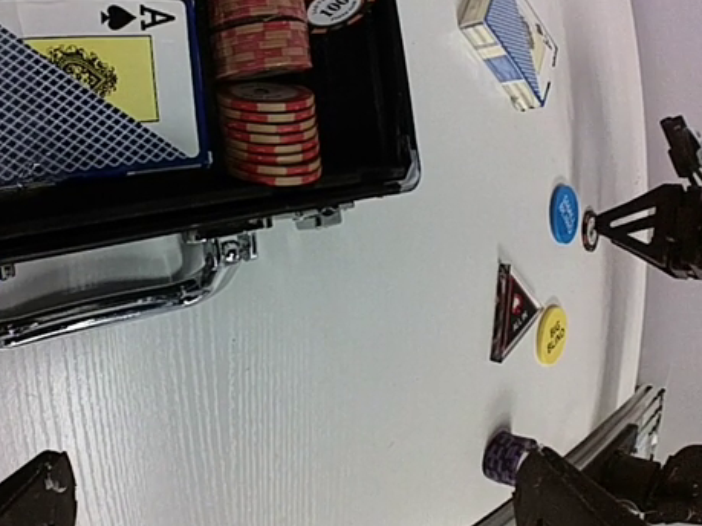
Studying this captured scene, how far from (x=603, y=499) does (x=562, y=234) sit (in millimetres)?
378

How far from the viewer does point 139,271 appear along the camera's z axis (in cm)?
19.2

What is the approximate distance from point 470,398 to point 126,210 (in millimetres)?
278

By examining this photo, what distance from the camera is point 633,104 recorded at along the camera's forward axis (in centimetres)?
57.4

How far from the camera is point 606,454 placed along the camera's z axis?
1.773 feet

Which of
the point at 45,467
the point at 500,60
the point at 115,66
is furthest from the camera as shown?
the point at 500,60

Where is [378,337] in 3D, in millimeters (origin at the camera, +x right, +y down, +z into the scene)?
(15, 41, 285)

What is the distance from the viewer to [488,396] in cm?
36.9

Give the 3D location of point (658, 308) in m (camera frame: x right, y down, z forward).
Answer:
(0.434, 0.070, 0.649)

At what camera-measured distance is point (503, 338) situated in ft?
1.197

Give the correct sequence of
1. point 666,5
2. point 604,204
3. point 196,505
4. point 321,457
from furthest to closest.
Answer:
point 666,5, point 604,204, point 321,457, point 196,505

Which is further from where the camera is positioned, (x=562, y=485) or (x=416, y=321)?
(x=416, y=321)

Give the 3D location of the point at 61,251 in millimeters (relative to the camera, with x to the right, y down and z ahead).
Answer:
(-86, -2, 139)

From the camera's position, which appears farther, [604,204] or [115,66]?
[604,204]

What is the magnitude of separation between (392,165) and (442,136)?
9.3 cm

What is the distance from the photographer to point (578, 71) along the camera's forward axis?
0.453 meters

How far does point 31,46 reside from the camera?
0.132m

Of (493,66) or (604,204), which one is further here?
(604,204)

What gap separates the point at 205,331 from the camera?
0.705 feet

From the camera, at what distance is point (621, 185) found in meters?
0.538

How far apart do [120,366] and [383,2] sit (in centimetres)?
20.0

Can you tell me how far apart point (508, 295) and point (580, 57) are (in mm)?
269

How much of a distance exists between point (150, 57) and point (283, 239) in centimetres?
10.5
